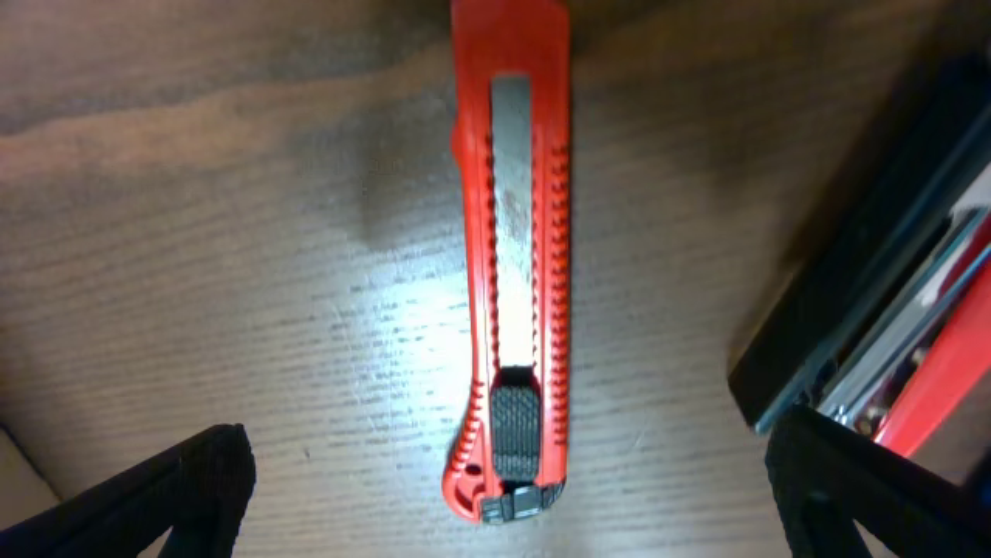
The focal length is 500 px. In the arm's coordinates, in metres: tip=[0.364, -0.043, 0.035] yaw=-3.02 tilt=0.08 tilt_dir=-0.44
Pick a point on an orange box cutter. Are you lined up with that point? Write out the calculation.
Orange box cutter: at (507, 462)
Spot straight below the gripper: (501, 350)
Offset right in the picture: about 0.002 m
Offset up in the picture: about -0.036 m
Picture right, in the arm's axes = (cos(yaw), sin(yaw)) = (cos(-3.02), sin(-3.02)) = (-0.993, -0.121)
Picture up, in the arm's axes = (-sin(yaw), cos(yaw)) = (0.121, -0.993)
Move = offset right * picture right + offset up * picture up = 0.002 * (-0.993, -0.121) + (-0.036) * (0.121, -0.993) = (-0.006, 0.036) m
New position = tip + move = (0.364, -0.043) + (-0.006, 0.036) = (0.358, -0.007) m
Length of the move = sqrt((-0.006)^2 + 0.036^2) = 0.036 m
Lined up (within 0.02 m)? 0.036 >= 0.02, so no
